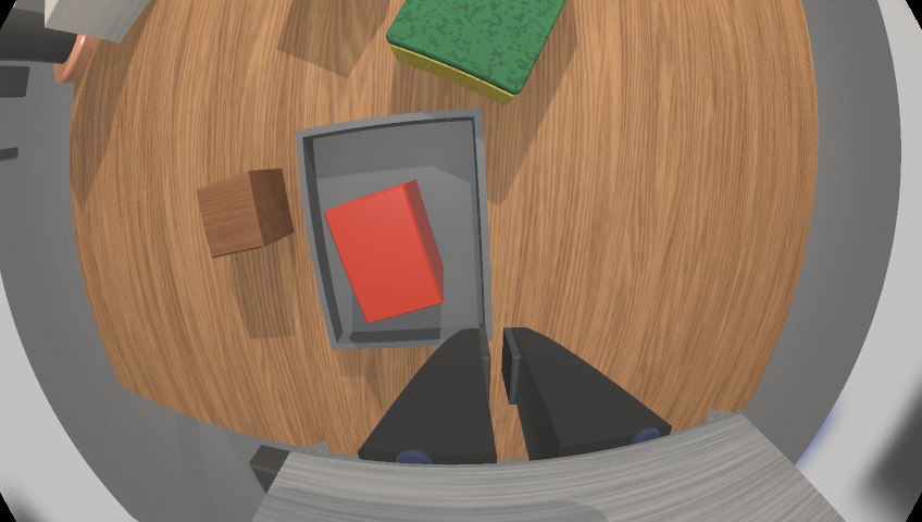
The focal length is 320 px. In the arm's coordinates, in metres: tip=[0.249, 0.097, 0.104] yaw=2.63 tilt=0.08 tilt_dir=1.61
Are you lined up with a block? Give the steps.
Block: at (388, 251)
Where the gripper would land: (471, 265)
Error right in the picture ≈ -0.037 m
Error up in the picture ≈ 0.023 m
Picture right, in the arm's axes = (cos(yaw), sin(yaw)) = (cos(2.63), sin(2.63)) = (-0.872, 0.490)
Picture up, in the arm's axes = (-sin(yaw), cos(yaw)) = (-0.490, -0.872)
Move = error right · picture right + error up · picture up = -0.037 · (-0.872, 0.490) + 0.023 · (-0.490, -0.872) = (0.021, -0.038) m
New position = tip + move = (0.249, 0.097) + (0.021, -0.038) = (0.270, 0.059) m
Length of the move = √(0.021² + (-0.038)²) = 0.043 m
Lined up (within 0.02 m)? 0.043 ≥ 0.02, so no
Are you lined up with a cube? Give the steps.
Cube: at (245, 211)
Where the gripper would land: (471, 265)
Error right in the picture ≈ -0.114 m
Error up in the picture ≈ 0.042 m
Picture right, in the arm's axes = (cos(yaw), sin(yaw)) = (cos(2.63), sin(2.63)) = (-0.872, 0.490)
Picture up, in the arm's axes = (-sin(yaw), cos(yaw)) = (-0.490, -0.872)
Move = error right · picture right + error up · picture up = -0.114 · (-0.872, 0.490) + 0.042 · (-0.490, -0.872) = (0.079, -0.092) m
New position = tip + move = (0.249, 0.097) + (0.079, -0.092) = (0.328, 0.005) m
Length of the move = √(0.079² + (-0.092)²) = 0.121 m
Lined up (within 0.02 m)? 0.121 ≥ 0.02, so no
